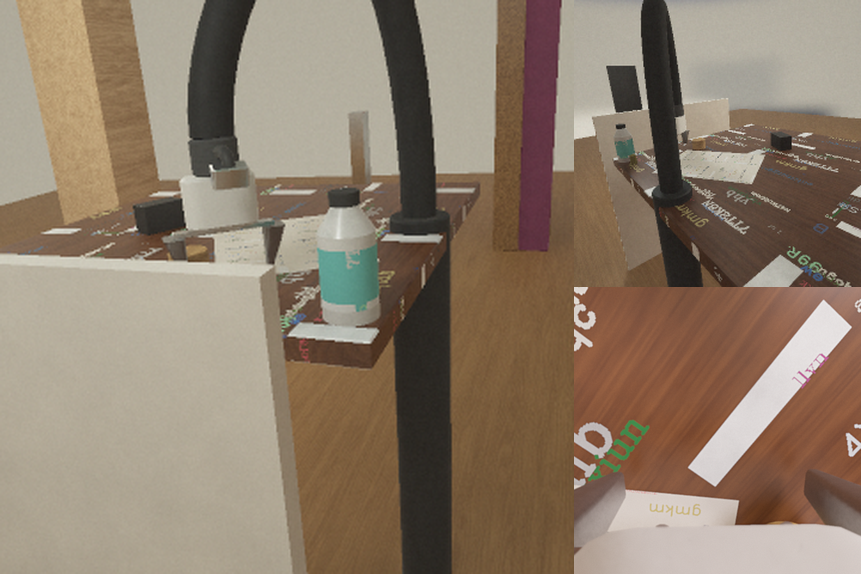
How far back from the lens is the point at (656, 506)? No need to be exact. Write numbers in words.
One hundred forty-one millimetres.
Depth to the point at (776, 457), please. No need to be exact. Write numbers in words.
One hundred thirty-seven millimetres.
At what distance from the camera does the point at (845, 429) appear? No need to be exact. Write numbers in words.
One hundred thirty-six millimetres.
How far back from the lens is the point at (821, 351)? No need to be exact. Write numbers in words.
One hundred twenty-four millimetres.
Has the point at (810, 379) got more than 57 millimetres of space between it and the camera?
Yes.
